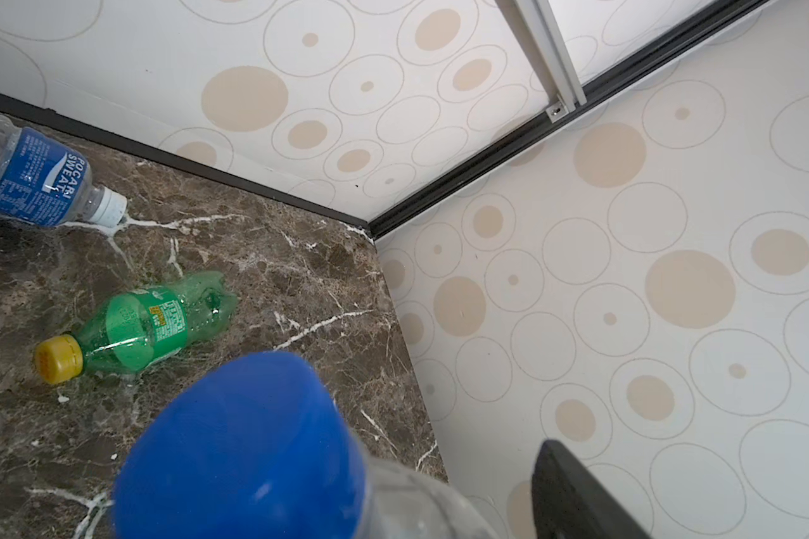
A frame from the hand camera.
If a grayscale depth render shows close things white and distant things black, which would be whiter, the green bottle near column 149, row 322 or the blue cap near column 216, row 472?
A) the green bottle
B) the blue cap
B) the blue cap
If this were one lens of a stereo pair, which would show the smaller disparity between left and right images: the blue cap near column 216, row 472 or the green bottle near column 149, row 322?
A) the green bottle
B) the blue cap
A) the green bottle
